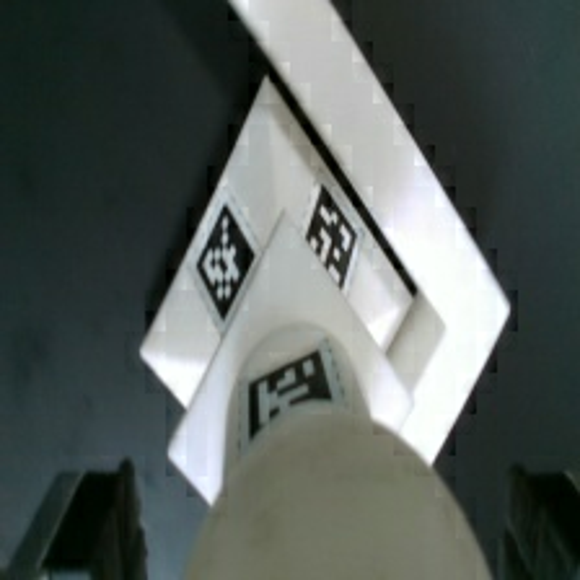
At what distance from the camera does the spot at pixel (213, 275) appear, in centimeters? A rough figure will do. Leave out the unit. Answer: 17
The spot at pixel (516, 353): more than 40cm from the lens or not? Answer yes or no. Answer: no
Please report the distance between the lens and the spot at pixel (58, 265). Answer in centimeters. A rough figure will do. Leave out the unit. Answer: 18
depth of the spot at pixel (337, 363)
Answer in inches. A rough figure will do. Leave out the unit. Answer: 4
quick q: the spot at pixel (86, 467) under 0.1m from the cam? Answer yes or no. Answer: no
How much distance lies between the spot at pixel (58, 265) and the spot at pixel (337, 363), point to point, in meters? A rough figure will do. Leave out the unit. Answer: 0.13
